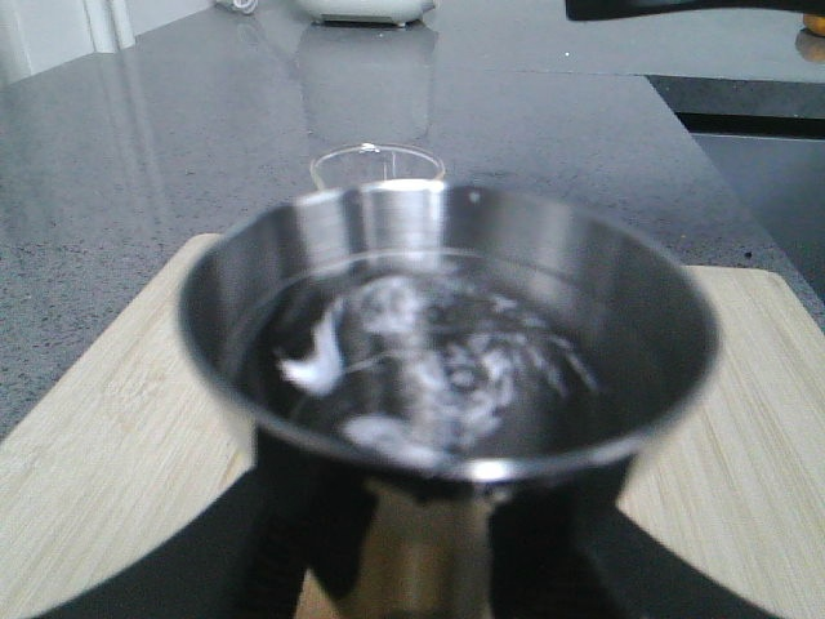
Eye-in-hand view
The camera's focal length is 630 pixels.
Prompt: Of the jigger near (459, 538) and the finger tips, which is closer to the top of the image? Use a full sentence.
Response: The finger tips are closer to the top edge than the jigger near (459, 538).

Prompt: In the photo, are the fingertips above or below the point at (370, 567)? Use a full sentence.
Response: In the photo, the fingertips are above the point at (370, 567).

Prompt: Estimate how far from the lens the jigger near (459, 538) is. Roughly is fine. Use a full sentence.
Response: The camera sees the jigger near (459, 538) at a depth of 0.07 meters.

